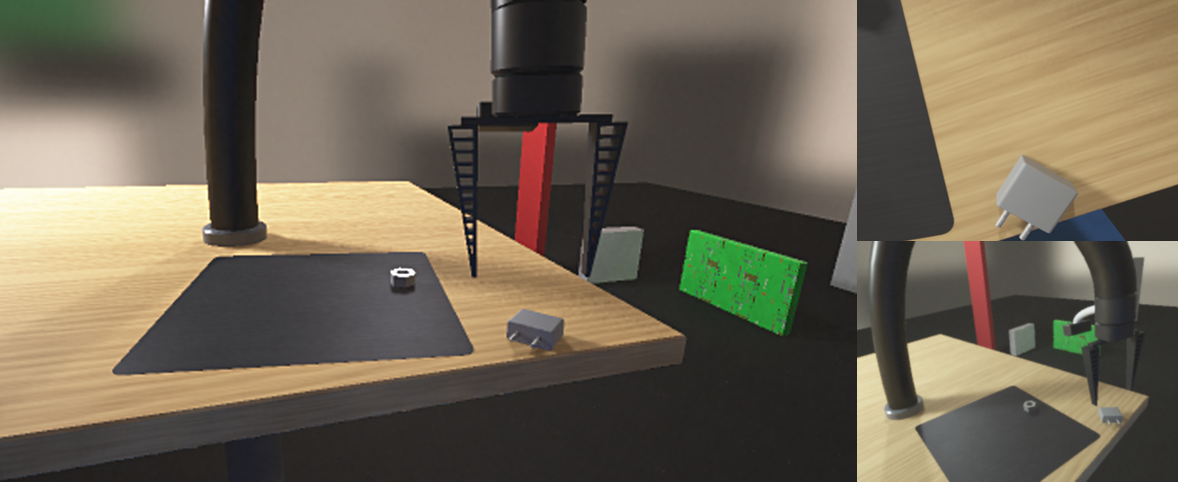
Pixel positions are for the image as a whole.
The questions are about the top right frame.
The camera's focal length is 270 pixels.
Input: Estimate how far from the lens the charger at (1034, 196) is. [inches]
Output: Approx. 6.6 in
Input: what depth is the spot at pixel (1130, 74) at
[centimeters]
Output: Approx. 17.7 cm
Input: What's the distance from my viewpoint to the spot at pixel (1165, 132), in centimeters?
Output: Approx. 18.6 cm
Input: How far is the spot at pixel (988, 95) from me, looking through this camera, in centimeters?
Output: Approx. 17.3 cm
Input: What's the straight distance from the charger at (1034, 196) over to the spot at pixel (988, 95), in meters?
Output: Approx. 0.069 m
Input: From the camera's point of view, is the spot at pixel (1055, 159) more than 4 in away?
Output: Yes
